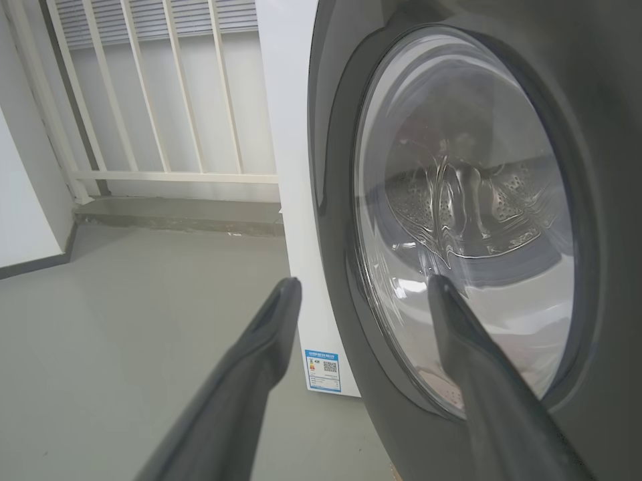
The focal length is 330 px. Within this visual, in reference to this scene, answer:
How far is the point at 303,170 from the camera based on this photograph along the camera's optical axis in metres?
0.46

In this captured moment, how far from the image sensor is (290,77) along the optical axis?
399 millimetres

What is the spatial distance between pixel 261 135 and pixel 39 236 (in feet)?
2.73

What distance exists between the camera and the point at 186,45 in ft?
3.99

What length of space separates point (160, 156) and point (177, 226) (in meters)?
0.31

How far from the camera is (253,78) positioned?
121.9 centimetres

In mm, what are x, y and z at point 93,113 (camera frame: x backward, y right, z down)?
(-1409, -897, -506)

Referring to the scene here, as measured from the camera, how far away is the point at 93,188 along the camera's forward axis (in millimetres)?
1558

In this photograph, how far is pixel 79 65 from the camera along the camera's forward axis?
1333mm

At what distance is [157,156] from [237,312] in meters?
0.91

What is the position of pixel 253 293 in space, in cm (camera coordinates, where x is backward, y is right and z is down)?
(-93.5, -18.5, 15.0)

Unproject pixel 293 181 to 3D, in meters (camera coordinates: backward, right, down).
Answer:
(-0.472, -0.036, -0.083)

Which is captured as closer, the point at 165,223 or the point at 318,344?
the point at 318,344

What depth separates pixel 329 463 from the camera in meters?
0.51

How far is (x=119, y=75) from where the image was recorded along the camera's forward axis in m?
1.32

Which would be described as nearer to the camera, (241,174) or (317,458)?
(317,458)

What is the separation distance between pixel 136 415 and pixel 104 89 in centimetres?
127.1

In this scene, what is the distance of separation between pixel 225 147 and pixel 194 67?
289 mm

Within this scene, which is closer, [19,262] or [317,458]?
[317,458]

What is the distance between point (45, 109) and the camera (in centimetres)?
137.0

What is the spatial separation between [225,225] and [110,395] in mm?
750
